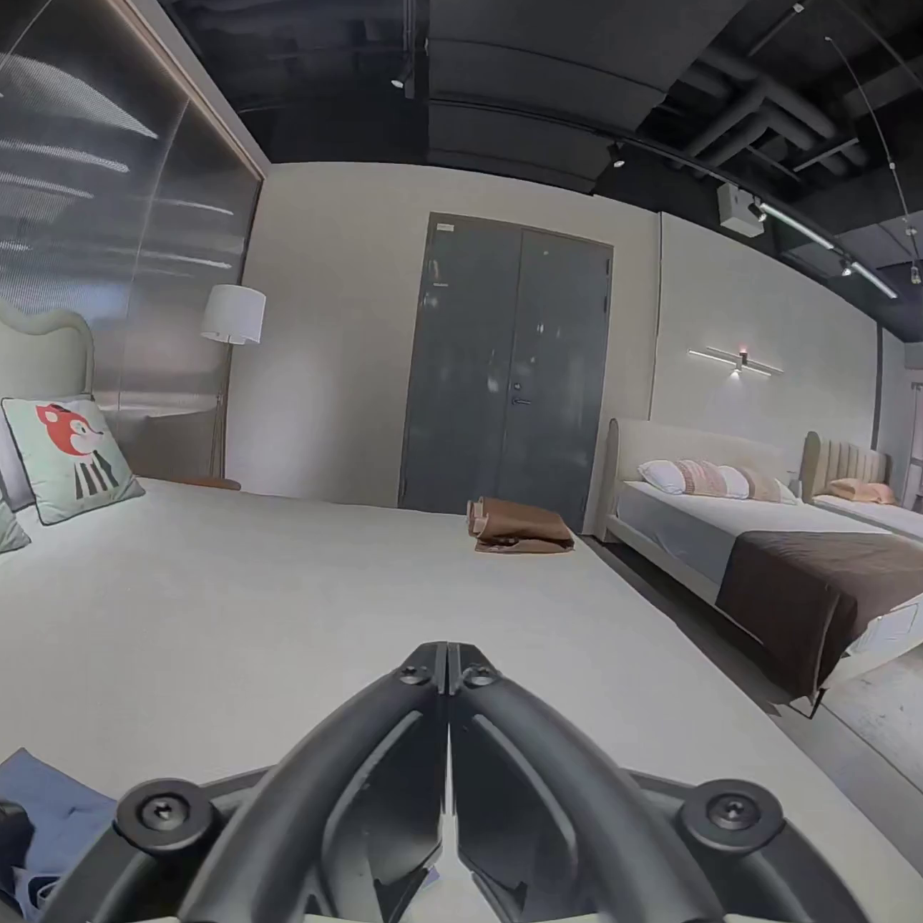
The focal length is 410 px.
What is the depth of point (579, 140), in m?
2.051
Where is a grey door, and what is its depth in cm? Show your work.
Location: (507, 365)
Edges: (411, 359), (603, 382)
Span in pixels = √((603 - 411)² + (382 - 359)²) = 193 px
Actual span ≈ 146.3 cm
Depth = focal length · actual span / span in pixels = 410 · 146.3 / 193 = 310.8 cm
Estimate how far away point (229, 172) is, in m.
2.026
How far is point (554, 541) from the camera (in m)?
1.081
